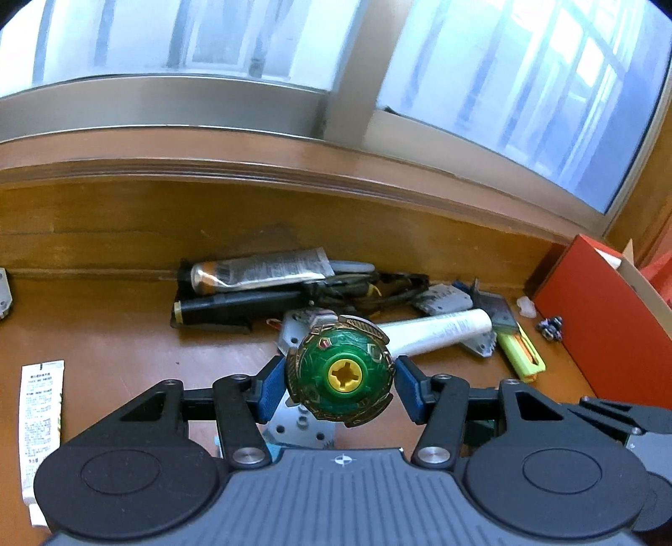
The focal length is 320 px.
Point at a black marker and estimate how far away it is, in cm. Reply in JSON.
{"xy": [235, 307], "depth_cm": 20.7}
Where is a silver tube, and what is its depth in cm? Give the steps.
Location: (256, 273)
Edge pixels: (189, 281), (330, 261)
Span in the image = √((330 - 189)² + (281 - 261)²) = 142 px
True span ≈ 10.7 cm
Depth = focal length × true span / span in the image = 320 × 10.7 / 142 = 24.1 cm
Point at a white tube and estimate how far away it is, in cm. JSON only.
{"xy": [441, 332], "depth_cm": 24.9}
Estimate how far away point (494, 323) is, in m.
0.282
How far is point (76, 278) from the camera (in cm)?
19.3
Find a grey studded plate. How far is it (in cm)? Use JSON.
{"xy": [300, 424], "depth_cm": 16.9}
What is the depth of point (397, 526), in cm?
4.0
